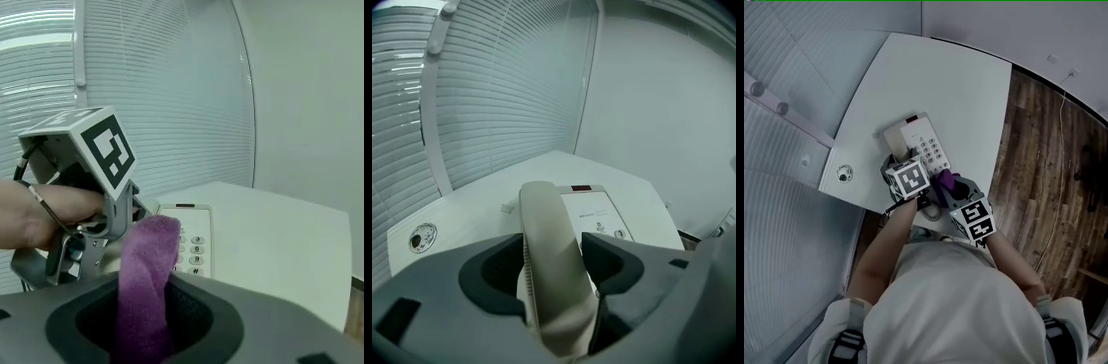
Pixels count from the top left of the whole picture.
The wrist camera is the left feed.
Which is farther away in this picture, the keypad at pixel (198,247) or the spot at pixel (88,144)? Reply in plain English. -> That's the keypad at pixel (198,247).
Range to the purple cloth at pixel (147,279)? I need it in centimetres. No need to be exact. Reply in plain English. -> Depth: 7 centimeters.
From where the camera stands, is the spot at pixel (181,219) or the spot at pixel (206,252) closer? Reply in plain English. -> The closer one is the spot at pixel (206,252).
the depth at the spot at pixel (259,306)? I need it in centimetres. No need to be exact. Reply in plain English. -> 5 centimeters, roughly.
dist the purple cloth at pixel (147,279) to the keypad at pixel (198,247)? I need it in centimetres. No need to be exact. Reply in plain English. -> I get 17 centimeters.
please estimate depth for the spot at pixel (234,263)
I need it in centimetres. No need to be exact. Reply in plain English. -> Approximately 26 centimeters.
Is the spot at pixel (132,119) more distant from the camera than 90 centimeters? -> nope
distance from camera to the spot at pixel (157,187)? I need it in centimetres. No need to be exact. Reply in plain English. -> It's roughly 64 centimeters from the lens.
